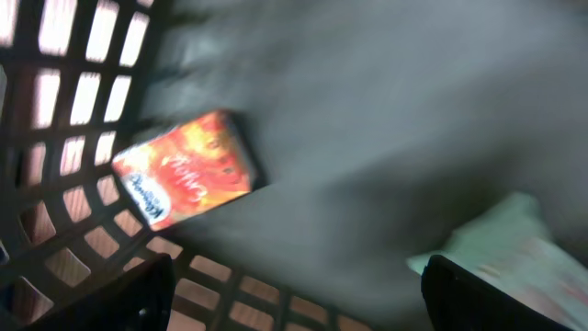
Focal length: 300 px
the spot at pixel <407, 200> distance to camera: 8 in
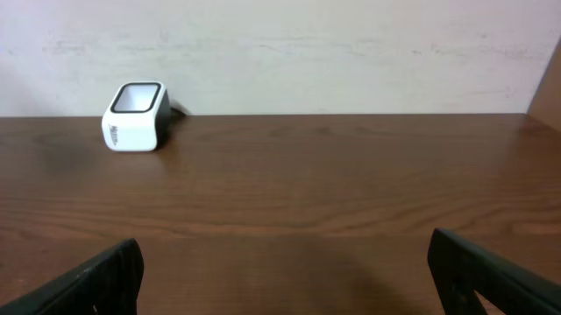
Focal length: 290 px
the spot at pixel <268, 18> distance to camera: 20 in
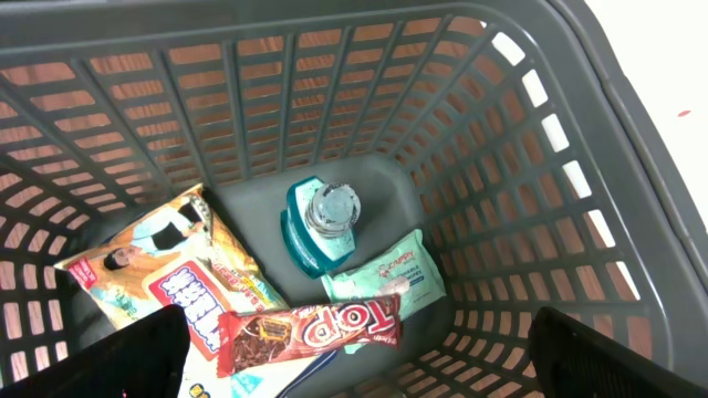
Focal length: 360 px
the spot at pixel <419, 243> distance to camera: 15 in
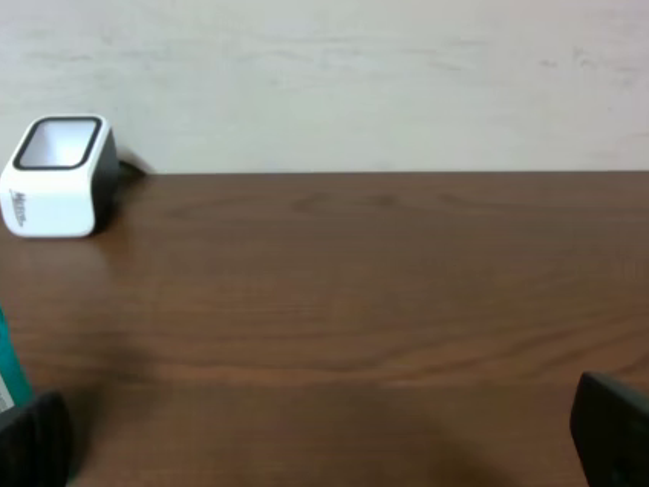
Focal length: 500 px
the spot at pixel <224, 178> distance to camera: 23 in
